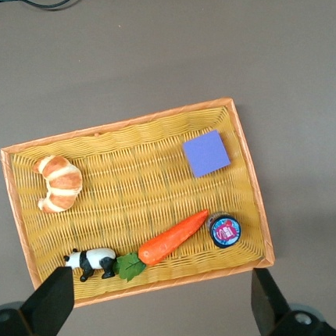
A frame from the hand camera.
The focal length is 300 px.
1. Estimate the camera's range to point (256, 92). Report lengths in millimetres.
550 millimetres, roughly.
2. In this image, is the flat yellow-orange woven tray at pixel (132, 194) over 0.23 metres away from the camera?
yes
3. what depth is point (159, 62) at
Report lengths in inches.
I'd say 22.1 inches.
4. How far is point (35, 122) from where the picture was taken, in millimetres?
569 millimetres or so.
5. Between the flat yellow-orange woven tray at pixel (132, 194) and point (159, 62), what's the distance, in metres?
About 0.246 metres apart.
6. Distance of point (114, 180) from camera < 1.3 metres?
yes
